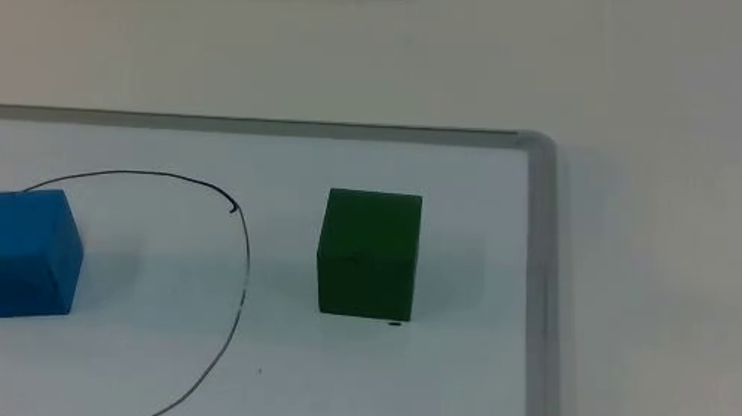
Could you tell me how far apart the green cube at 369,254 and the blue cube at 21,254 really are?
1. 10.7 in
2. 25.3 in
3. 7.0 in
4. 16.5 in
3. 7.0 in
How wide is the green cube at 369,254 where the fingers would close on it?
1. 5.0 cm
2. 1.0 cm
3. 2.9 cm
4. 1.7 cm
1. 5.0 cm
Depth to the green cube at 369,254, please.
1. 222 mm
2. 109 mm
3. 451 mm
3. 451 mm
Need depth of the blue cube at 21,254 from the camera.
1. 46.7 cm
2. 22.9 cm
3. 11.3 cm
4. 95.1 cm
1. 46.7 cm
